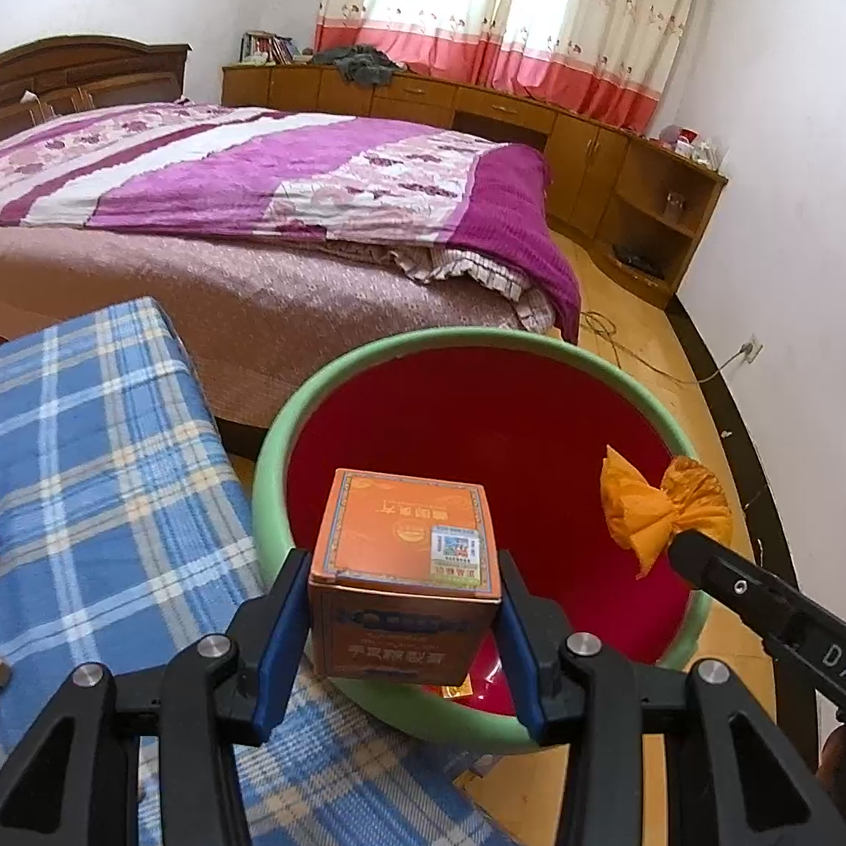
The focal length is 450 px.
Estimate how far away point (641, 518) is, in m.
0.153
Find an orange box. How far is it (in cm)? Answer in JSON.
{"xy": [404, 573], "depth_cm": 9.9}
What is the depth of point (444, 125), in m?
2.249
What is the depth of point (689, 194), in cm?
170.2
